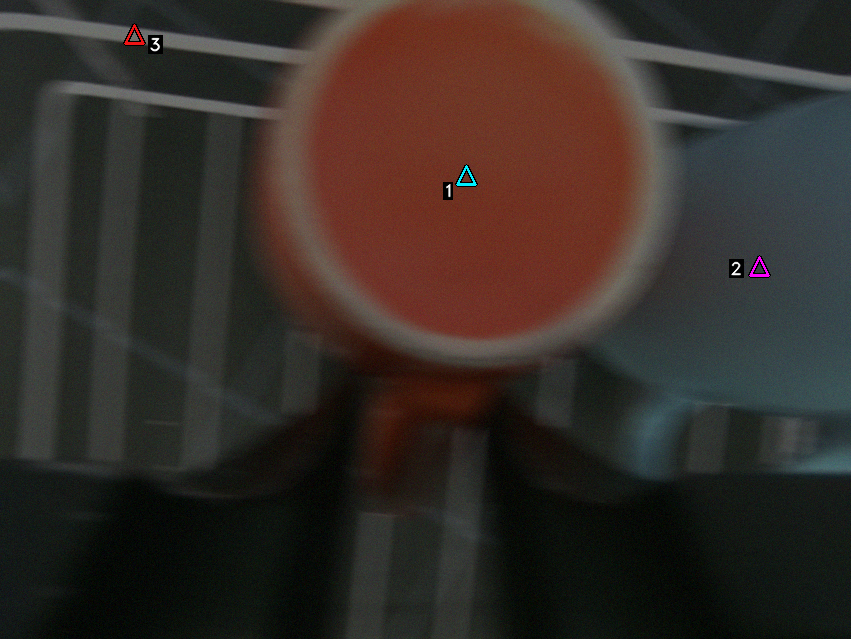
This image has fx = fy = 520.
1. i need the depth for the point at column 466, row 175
8.1 centimeters.
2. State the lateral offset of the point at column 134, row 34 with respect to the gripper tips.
Left: 7.2 centimeters.
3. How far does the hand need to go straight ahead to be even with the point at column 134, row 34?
5.7 centimeters.
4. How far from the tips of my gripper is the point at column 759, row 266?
8.8 centimeters.
